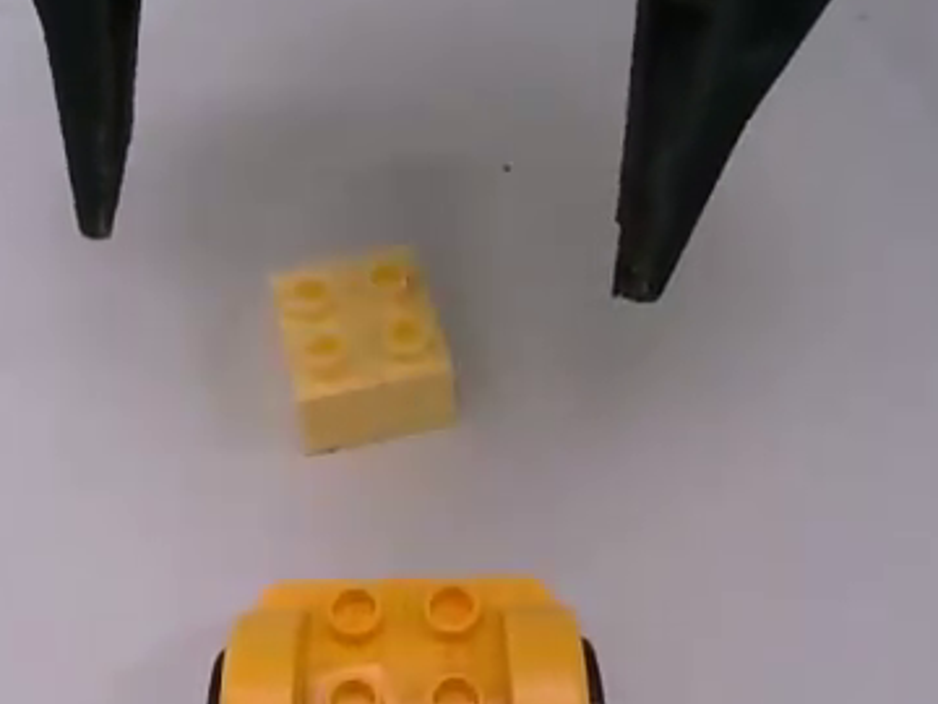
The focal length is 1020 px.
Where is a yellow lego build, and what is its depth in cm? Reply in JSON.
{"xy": [366, 355], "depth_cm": 20.5}
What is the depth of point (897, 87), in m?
0.27
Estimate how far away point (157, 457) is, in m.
0.22
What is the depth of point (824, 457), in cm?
20.6
